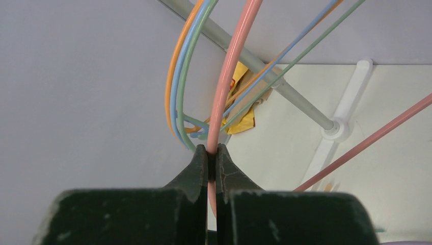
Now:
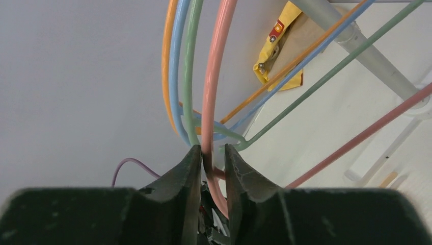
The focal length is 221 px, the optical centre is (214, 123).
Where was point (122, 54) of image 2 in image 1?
[96, 107]
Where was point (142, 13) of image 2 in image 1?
[117, 72]
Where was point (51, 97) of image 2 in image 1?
[20, 149]
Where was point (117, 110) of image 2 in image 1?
[89, 159]
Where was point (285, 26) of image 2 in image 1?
[235, 81]
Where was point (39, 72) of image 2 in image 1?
[12, 126]
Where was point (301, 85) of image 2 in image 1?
[254, 126]
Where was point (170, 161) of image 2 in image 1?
hidden
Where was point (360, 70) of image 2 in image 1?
[294, 110]
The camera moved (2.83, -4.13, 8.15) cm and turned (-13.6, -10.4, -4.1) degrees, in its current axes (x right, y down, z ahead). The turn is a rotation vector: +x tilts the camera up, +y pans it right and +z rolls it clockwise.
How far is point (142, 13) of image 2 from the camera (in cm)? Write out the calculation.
Same point in image 1: (117, 72)
Lens distortion: small
Without the rotation = (117, 72) rotated by (13.6, 10.4, 4.1) degrees = (161, 12)
Parallax in x = 161 - 142 = 19 px
Pixels from centre = 161 - 214 = -53 px
Depth = (focal length * move right - pixels from centre * move ahead) / parallax = (221 * 2.83 - (-53) * 8.15) / 19 = (625.43 - (-431.95)) / 19 = 1057.38 / 19 = 55.7 cm
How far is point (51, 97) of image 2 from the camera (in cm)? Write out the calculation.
Same point in image 1: (20, 149)
Lens distortion: small
Without the rotation = (20, 149) rotated by (13.6, 10.4, 4.1) degrees = (81, 85)
Parallax in x = 81 - 51 = 30 px
Pixels from centre = 81 - 214 = -133 px
Depth = (focal length * move right - pixels from centre * move ahead) / parallax = (221 * 2.83 - (-133) * 8.15) / 30 = (625.43 - (-1083.95)) / 30 = 1709.38 / 30 = 57.0 cm
